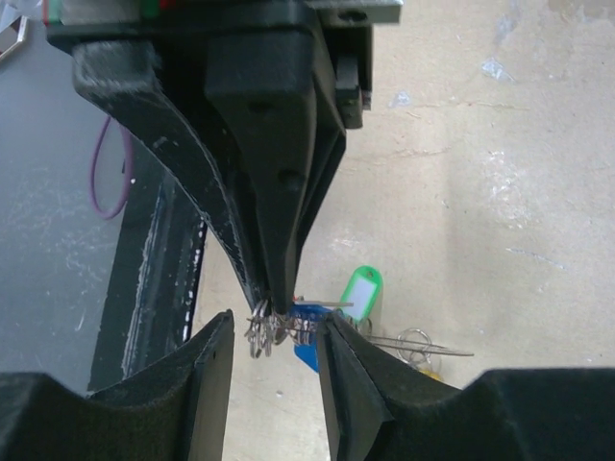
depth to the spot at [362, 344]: 11 centimetres
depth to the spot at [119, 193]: 46 centimetres
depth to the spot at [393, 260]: 31 centimetres
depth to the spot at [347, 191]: 34 centimetres
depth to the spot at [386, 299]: 31 centimetres
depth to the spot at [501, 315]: 27 centimetres
